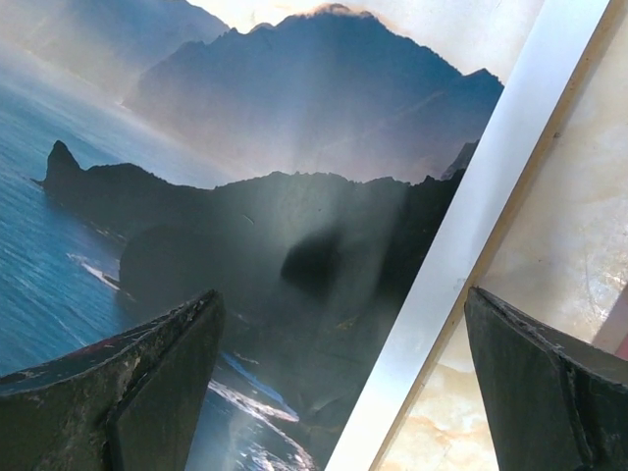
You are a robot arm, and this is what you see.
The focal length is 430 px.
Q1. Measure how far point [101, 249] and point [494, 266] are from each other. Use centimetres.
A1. Approximately 17.5 cm

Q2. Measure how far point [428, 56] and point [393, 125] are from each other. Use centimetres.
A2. Approximately 2.4 cm

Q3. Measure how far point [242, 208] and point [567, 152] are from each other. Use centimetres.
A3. Approximately 11.7 cm

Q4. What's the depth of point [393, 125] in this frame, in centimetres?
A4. Approximately 14.1 cm

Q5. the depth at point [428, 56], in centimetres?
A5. Approximately 13.1 cm

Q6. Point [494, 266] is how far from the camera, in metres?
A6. Approximately 0.139 m

